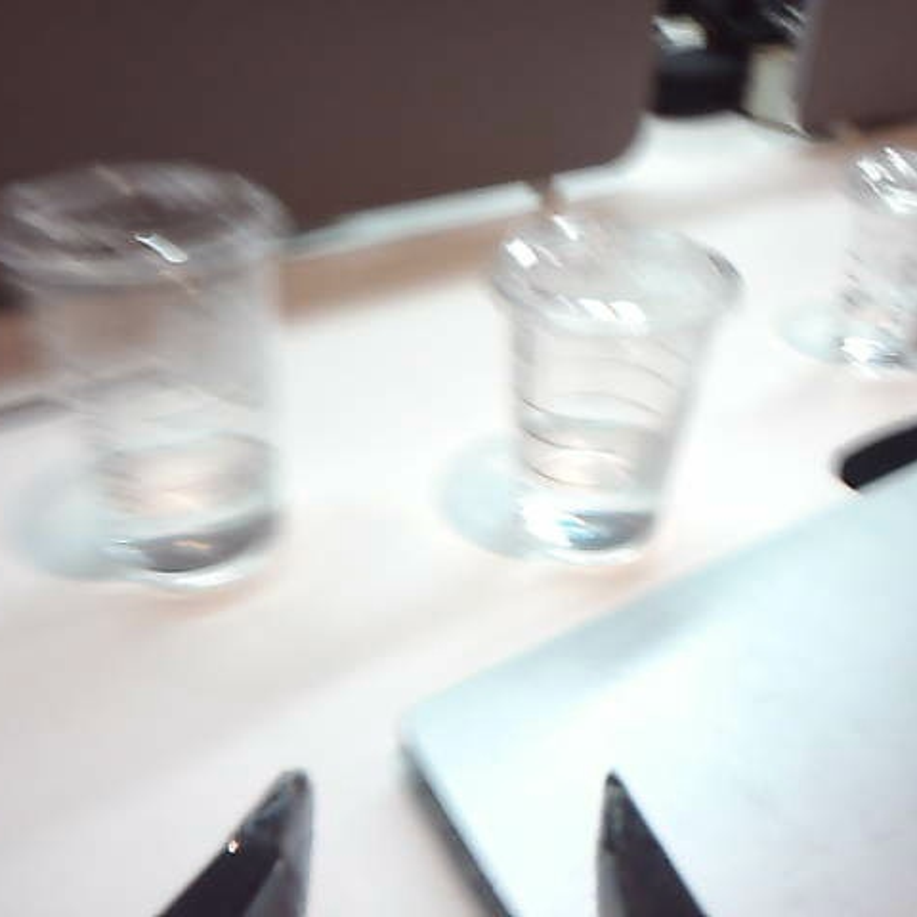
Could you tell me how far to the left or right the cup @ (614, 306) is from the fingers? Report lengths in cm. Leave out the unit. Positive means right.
+3.4
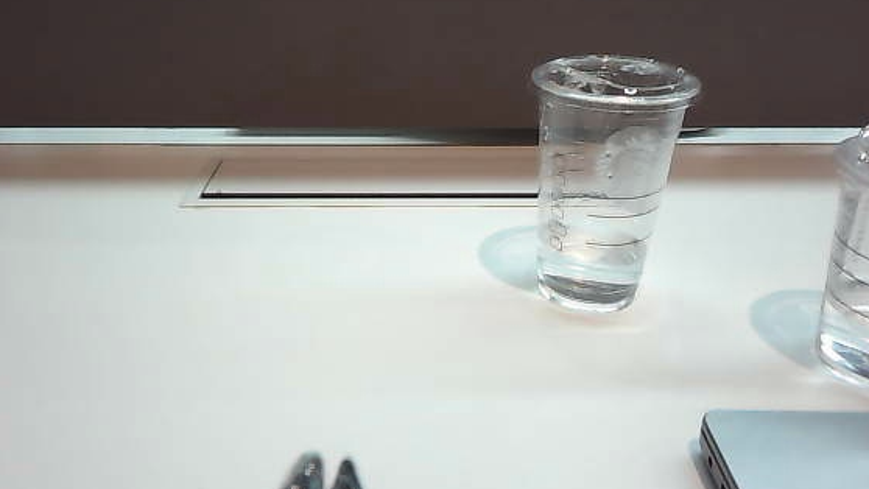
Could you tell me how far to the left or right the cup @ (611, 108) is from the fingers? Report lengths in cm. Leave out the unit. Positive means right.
+12.7
